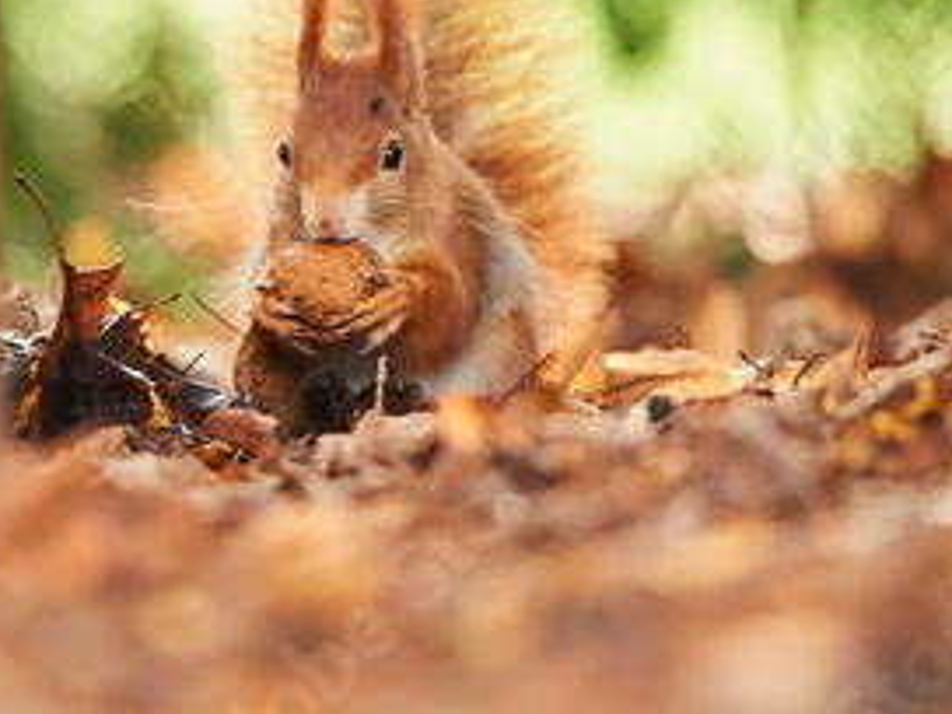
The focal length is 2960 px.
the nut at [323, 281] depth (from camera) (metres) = 0.937
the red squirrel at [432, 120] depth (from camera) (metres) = 1.079
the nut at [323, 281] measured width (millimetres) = 34
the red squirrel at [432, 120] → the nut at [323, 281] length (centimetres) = 15.7
